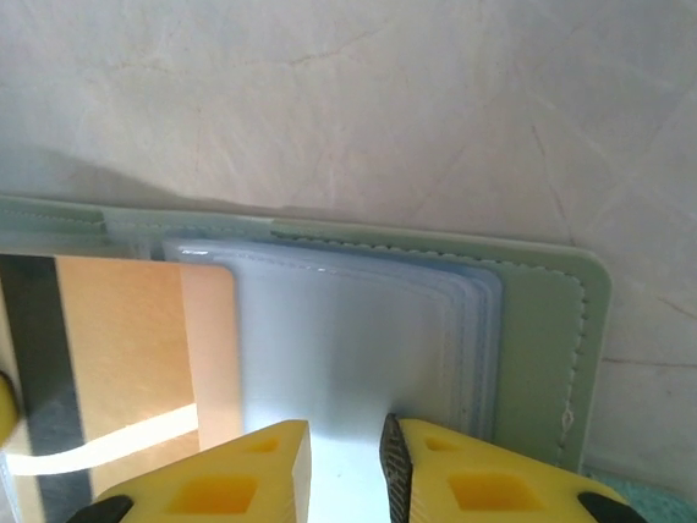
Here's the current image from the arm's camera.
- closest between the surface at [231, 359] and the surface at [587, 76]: The surface at [587, 76]
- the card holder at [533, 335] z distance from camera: 8 centimeters
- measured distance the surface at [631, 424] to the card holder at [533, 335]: 2 centimeters
